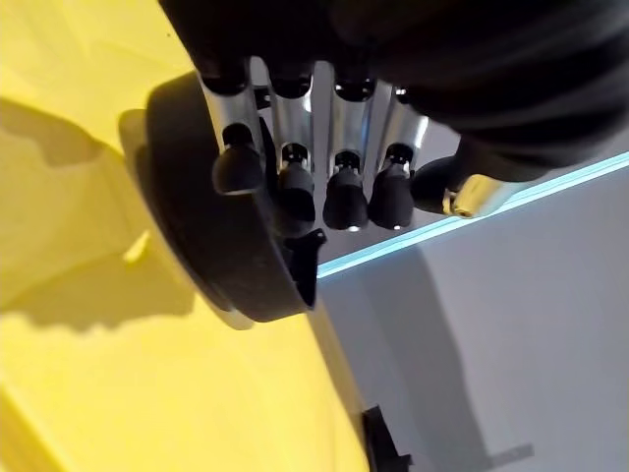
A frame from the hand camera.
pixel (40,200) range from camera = 10.9 centimetres.
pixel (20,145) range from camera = 10.8 centimetres.
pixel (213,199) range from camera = 16.5 centimetres.
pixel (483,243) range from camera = 85.9 centimetres.
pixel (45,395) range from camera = 9.3 centimetres.
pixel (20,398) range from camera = 8.7 centimetres.
